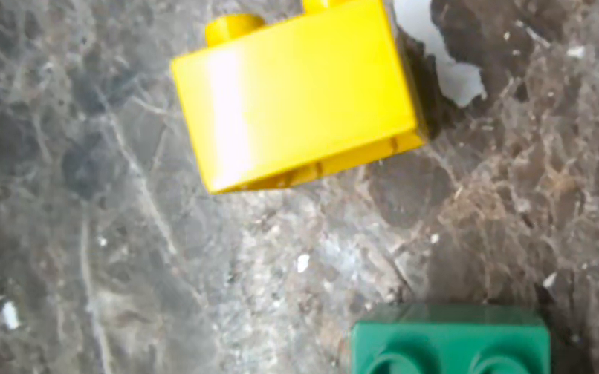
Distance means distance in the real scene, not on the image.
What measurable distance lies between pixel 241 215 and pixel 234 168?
36 millimetres

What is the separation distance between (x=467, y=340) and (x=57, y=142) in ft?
0.308

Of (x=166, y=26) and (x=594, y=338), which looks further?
(x=166, y=26)

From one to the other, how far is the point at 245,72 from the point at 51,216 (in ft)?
0.223

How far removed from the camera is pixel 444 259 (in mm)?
99

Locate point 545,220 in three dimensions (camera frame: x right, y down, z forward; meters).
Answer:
(0.049, 0.006, 0.092)

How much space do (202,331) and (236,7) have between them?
0.063 m

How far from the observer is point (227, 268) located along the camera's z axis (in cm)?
11.3

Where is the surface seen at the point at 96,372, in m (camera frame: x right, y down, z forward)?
(-0.040, 0.037, 0.123)

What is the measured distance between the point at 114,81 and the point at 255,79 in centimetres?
5.3

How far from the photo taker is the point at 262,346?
11.2 cm

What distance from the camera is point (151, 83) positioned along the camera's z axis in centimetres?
11.7

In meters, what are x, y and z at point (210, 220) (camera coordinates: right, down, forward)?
(-0.017, 0.007, 0.114)

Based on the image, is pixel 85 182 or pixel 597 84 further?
pixel 85 182

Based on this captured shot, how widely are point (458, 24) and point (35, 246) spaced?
0.099m

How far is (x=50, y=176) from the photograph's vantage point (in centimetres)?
12.4

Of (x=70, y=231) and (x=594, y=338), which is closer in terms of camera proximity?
(x=594, y=338)

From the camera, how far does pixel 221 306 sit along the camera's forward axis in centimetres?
11.4

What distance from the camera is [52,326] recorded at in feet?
0.414

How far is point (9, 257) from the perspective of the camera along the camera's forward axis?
0.421 ft

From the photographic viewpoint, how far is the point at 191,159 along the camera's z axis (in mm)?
115
